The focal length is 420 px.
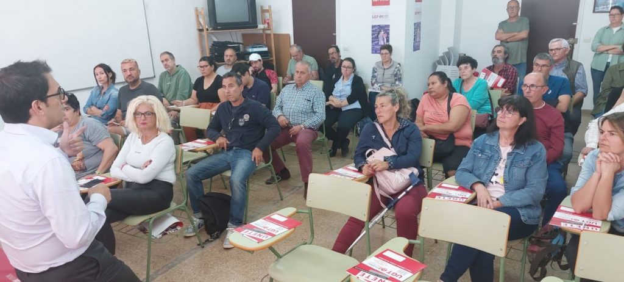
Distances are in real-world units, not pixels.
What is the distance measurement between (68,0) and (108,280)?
4930mm

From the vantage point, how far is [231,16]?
6.94 metres

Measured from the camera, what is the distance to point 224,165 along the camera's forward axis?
348 centimetres

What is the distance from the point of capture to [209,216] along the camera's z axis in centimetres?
323

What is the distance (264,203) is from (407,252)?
1.63 m

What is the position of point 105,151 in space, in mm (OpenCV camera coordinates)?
(-1593, 82, 3225)

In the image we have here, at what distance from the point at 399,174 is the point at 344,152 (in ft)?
7.92

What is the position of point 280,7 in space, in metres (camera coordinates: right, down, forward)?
(-0.56, -2.32, 7.30)

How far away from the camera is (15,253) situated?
62.1 inches

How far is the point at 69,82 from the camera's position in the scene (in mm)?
5566

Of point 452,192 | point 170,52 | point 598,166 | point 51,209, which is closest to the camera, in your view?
point 51,209

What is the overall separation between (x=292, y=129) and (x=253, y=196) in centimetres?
76

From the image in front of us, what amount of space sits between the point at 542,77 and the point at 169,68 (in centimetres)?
426

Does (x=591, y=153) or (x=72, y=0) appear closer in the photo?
(x=591, y=153)

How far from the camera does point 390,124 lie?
2980 mm

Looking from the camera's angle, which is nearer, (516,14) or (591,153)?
(591,153)

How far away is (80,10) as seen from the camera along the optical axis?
555cm

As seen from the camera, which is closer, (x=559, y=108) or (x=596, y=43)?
(x=559, y=108)

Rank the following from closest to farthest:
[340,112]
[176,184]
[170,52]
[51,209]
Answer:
[51,209] < [176,184] < [340,112] < [170,52]

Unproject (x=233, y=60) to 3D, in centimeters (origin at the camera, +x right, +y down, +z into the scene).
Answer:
(-113, -114, 598)

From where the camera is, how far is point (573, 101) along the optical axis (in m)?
4.14

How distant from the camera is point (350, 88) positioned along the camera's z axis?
540 centimetres

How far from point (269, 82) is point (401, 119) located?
10.6 feet
